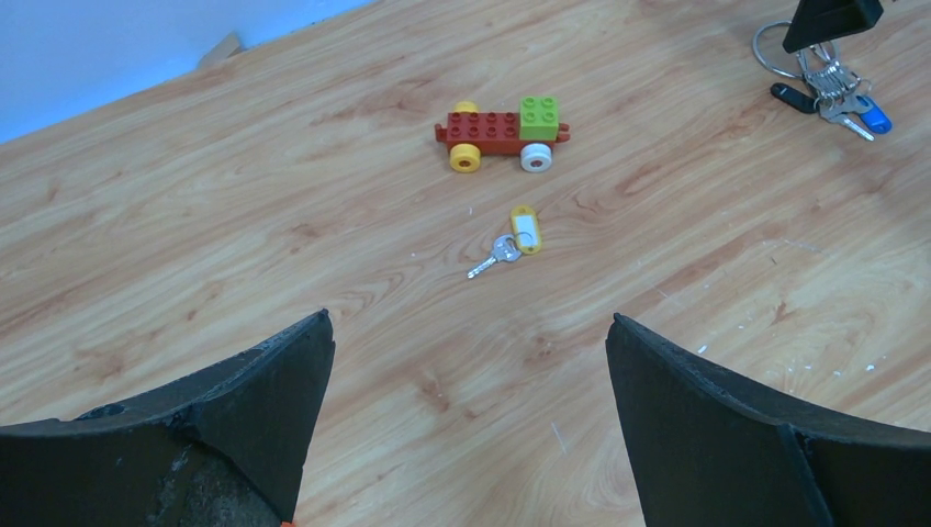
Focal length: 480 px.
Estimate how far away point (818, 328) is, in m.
0.37
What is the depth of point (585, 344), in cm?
36.9
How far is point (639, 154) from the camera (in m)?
0.44
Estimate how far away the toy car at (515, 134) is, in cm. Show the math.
Actual size ≈ 12.0 cm
Edge pixels: (435, 134), (569, 134)
Size in the image = 569 - 435 = 134 px
Depth = focal length × actual size / size in the image = 480 × 12.0 / 134 = 43.0 cm
